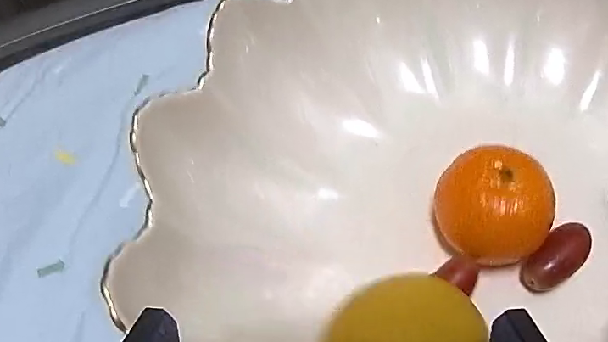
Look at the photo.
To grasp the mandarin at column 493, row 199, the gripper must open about 5 centimetres.
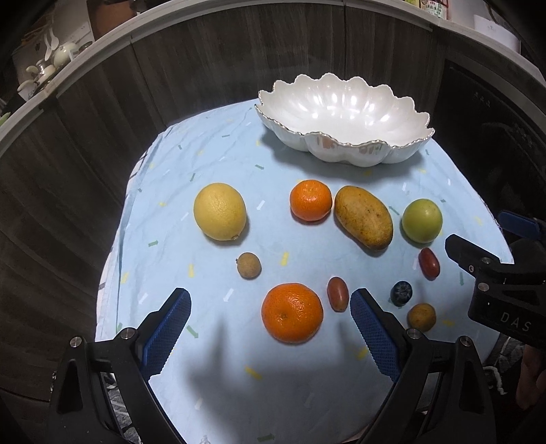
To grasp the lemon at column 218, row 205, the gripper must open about 5 centimetres.
